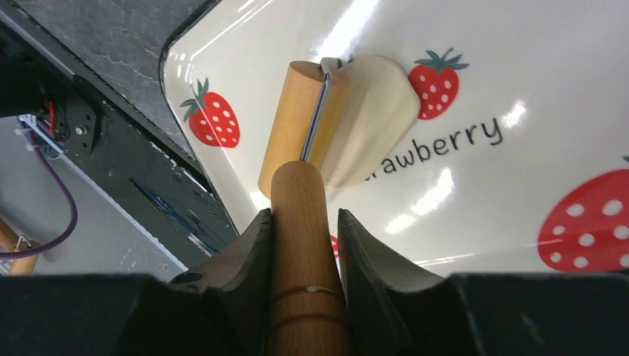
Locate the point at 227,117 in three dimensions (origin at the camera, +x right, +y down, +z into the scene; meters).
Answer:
(-0.073, -0.053, 0.275)

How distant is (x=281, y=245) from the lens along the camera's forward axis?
12.1 centimetres

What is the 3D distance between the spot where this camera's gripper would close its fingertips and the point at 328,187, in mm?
103

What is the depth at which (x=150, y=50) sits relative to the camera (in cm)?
28.8

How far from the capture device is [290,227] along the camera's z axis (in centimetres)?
12.7

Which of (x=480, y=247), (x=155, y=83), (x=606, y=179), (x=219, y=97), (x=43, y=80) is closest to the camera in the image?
(x=606, y=179)

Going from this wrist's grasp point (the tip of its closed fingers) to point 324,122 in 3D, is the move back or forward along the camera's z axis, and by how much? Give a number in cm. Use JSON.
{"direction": "forward", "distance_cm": 5.2}

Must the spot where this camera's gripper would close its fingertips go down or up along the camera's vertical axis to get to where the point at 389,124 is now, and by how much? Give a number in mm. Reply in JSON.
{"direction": "up", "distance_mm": 54}

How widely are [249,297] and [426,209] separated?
17.6 centimetres

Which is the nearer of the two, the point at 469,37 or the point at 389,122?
the point at 469,37

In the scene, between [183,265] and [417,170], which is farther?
[183,265]

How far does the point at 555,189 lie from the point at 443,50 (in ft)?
0.351

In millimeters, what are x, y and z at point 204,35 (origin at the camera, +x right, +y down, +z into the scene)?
(-85, -112, 249)

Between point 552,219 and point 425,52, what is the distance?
5.10 inches

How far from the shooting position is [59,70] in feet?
1.154

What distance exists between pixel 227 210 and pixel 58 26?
265mm

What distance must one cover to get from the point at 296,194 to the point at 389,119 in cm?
10.2

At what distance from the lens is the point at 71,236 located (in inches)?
18.78

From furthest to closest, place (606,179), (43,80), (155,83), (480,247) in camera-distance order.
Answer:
(43,80) → (155,83) → (480,247) → (606,179)

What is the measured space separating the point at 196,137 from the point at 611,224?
302 mm

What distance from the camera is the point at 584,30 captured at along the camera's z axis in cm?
16.0

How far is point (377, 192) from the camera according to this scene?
0.241m

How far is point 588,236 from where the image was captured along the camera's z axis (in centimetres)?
19.0

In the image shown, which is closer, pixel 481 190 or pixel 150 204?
pixel 481 190

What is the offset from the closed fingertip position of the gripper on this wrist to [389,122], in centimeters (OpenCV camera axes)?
(5.2, -5.5, 6.3)

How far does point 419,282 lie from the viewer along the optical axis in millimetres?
67

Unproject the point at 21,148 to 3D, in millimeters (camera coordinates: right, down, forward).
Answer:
(-409, -43, 445)
